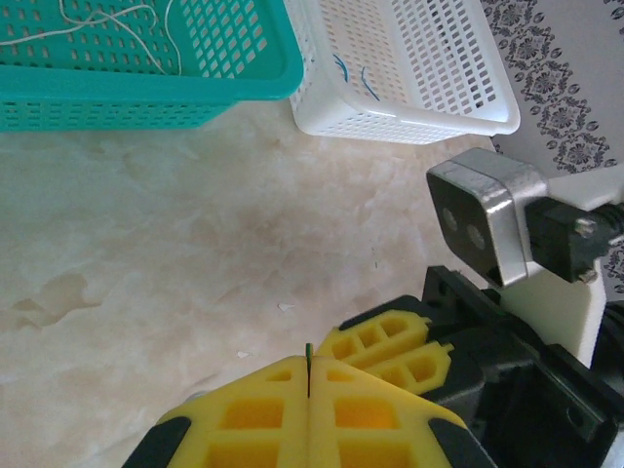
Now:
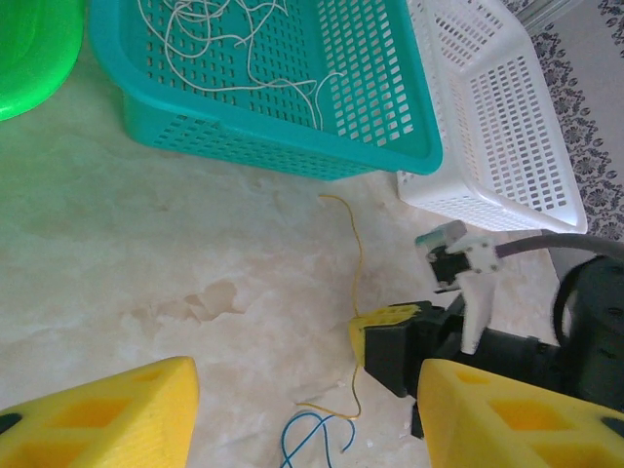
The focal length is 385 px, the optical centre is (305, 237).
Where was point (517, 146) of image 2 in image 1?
[438, 40]
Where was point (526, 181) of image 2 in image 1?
[453, 80]
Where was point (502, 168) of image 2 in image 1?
[426, 69]
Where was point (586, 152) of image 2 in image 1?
[527, 32]
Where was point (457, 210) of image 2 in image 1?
[365, 130]
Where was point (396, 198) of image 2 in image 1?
[295, 130]
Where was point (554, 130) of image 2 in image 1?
[475, 12]
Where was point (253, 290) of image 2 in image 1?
[109, 275]
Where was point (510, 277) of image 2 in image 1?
hidden
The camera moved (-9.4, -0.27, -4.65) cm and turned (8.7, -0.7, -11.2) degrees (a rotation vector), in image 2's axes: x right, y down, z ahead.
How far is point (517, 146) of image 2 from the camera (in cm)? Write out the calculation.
Match in image 1: (438, 40)
Lens distortion: small
With the camera's turn undone = (438, 40) rotated by (-8.7, 0.7, 11.2) degrees = (464, 136)
Parallax in x = 464 − 517 = -53 px
Pixels from centre = 464 − 305 = 159 px
Depth = (focal length × move right − pixels from centre × move ahead) ÷ parallax = (385 × (-9.4) − 159 × (-4.65)) ÷ (-53) = (-3619 − (-739.35)) ÷ (-53) = -2879.65 ÷ (-53) = 54.3 cm
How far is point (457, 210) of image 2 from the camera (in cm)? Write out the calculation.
Match in image 1: (365, 130)
Lens distortion: small
With the camera's turn undone = (365, 130) rotated by (-8.7, 0.7, 11.2) degrees = (382, 204)
Parallax in x = 382 − 457 = -75 px
Pixels from centre = 382 − 305 = 77 px
Depth = (focal length × move right − pixels from centre × move ahead) ÷ parallax = (385 × (-9.4) − 77 × (-4.65)) ÷ (-75) = (-3619 − (-358.05)) ÷ (-75) = -3260.95 ÷ (-75) = 43.5 cm
